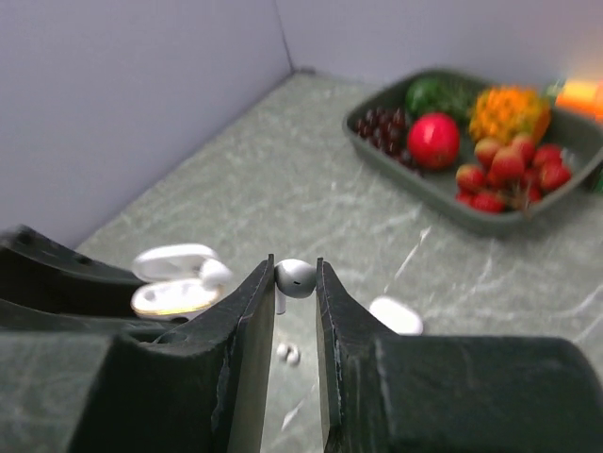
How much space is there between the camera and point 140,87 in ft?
2.24

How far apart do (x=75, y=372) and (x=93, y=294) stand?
233 millimetres

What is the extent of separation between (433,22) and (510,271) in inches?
18.20

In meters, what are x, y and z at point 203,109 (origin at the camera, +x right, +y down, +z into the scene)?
(-0.227, -0.248, 0.803)

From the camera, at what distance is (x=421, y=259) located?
50.2 cm

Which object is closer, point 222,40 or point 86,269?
point 86,269

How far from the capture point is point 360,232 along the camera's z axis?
0.55m

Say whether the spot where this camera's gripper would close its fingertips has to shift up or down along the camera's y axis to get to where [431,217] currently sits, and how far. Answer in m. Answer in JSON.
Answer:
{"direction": "up", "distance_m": 0.028}

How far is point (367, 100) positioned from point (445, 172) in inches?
7.65

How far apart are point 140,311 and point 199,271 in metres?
0.04

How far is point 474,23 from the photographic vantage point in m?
0.62

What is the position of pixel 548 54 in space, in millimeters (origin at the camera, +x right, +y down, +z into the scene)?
(381, -269, 580)

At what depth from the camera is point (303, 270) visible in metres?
0.13

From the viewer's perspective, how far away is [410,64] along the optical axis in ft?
2.45

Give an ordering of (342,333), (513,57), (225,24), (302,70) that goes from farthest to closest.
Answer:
(302,70), (225,24), (513,57), (342,333)

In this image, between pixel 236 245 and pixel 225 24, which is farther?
pixel 225 24

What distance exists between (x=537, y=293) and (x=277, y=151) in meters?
0.49

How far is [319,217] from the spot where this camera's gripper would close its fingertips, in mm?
443

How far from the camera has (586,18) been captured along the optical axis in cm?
51.8

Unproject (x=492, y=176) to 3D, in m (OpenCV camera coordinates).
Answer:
(0.247, -0.063, 0.494)

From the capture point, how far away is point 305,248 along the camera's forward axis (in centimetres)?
55.6

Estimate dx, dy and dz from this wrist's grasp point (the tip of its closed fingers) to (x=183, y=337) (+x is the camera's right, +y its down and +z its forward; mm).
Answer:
(-20, 4, -75)

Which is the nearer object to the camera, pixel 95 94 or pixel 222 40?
pixel 95 94

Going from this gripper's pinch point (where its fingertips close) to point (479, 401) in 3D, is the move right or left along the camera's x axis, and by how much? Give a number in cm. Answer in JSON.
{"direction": "right", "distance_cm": 1.9}

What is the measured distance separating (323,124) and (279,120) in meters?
0.10

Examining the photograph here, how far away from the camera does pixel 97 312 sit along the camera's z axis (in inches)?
9.53

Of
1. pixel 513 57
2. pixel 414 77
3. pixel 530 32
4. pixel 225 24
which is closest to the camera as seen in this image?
pixel 530 32
